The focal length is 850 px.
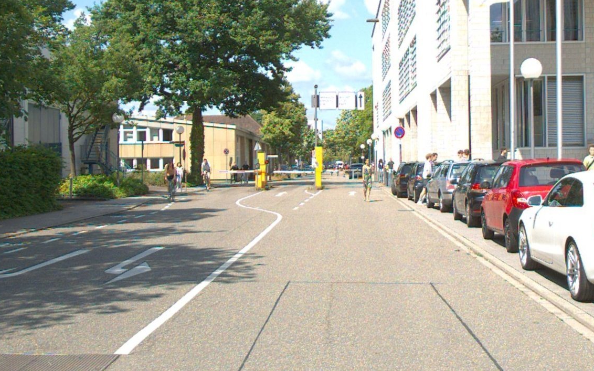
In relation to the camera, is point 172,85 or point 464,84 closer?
point 464,84

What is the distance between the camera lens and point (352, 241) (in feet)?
56.7

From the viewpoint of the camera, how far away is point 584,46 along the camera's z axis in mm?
34907

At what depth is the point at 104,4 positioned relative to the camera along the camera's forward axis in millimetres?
59056

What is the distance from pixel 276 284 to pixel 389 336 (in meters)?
3.52

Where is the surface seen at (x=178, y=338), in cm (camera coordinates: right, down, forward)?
(-106, 130, 766)

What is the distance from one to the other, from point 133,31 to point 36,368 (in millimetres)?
53357

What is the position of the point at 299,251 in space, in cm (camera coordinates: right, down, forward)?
(5, 113, 1534)

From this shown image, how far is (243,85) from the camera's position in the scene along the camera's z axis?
63.9 metres

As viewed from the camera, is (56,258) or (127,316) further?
(56,258)

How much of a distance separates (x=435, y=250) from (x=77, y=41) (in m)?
29.1

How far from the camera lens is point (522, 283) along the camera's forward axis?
36.7 feet

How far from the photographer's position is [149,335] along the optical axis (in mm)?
7920

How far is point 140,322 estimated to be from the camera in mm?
8619

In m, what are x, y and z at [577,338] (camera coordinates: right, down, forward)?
(2.56, 1.33, 7.69)

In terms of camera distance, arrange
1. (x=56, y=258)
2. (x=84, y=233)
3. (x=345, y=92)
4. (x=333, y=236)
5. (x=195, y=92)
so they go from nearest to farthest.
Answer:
(x=56, y=258), (x=333, y=236), (x=84, y=233), (x=345, y=92), (x=195, y=92)

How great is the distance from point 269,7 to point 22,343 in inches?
1967

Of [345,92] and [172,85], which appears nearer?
[345,92]

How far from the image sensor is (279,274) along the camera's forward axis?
1204 cm

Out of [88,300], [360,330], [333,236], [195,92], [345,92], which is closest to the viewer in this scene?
[360,330]

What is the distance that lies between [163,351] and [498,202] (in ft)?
31.0

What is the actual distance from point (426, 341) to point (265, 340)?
4.73 feet

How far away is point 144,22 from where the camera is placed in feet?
187
